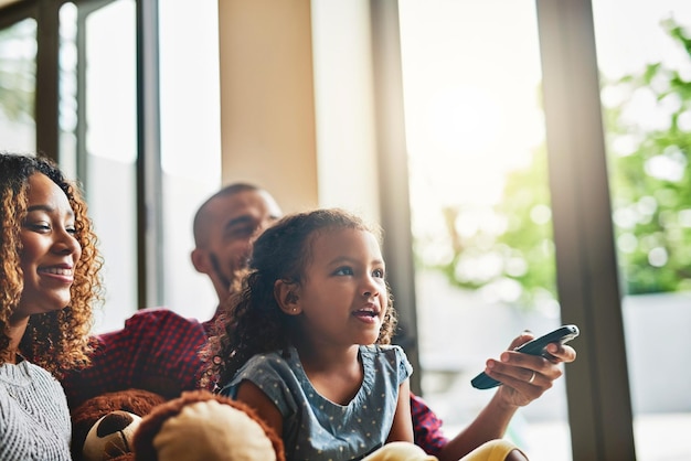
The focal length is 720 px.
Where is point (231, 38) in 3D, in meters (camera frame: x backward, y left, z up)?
(-1.12, 0.18, 0.30)

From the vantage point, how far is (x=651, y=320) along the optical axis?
3.51 ft

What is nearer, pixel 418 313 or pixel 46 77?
pixel 418 313

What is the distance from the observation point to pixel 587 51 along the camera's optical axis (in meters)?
1.04

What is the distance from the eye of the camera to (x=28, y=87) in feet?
4.10

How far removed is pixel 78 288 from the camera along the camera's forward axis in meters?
0.79

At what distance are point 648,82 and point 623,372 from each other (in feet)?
1.41

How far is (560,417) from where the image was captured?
4.15 ft

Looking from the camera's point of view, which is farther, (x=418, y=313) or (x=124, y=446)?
(x=418, y=313)

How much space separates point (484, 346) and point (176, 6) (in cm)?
90

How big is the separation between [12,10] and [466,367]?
1.13 metres

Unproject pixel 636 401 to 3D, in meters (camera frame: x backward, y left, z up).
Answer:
(-1.01, -0.41, -0.24)

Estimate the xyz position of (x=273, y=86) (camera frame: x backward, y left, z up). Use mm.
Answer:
(-1126, 113, 225)

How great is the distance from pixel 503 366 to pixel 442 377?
26.7 inches

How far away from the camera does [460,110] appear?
3.57 ft

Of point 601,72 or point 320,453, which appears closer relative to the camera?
point 320,453

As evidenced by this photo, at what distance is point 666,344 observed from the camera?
3.43 feet

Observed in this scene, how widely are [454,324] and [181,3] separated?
900 millimetres

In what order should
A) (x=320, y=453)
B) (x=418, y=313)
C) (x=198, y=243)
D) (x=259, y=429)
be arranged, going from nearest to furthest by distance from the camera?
(x=259, y=429), (x=320, y=453), (x=418, y=313), (x=198, y=243)

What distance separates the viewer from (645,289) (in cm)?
103

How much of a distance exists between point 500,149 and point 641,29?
27cm

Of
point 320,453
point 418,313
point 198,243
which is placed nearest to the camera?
point 320,453

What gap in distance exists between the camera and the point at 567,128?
105cm
